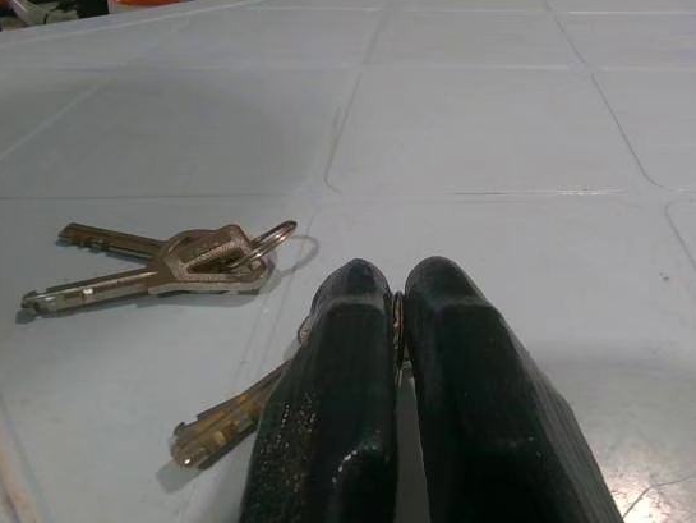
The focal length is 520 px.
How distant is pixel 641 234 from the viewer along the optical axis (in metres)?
0.14

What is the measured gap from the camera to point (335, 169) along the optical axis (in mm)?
174

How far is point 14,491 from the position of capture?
9.2 cm

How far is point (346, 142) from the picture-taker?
0.619 ft

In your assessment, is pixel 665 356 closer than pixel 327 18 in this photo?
Yes

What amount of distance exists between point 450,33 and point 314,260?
0.709 feet

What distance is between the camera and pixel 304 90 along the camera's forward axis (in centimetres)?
22.8

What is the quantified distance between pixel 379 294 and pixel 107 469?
5.8 cm

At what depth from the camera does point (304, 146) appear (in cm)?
18.7

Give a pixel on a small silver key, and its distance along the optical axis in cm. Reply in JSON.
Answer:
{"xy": [229, 426], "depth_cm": 9.9}

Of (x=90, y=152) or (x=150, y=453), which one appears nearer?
(x=150, y=453)

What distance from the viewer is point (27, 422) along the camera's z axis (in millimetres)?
103

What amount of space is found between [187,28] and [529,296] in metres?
0.27

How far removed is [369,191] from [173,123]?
91 mm

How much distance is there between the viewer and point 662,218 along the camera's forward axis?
150 mm

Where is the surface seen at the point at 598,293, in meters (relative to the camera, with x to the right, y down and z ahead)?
(0.061, 0.008, 0.126)

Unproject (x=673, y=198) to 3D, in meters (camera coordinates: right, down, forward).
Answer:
(0.101, -0.019, 0.158)

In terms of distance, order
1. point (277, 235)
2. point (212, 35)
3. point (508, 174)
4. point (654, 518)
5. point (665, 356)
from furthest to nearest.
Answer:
point (212, 35) > point (508, 174) > point (277, 235) > point (665, 356) > point (654, 518)
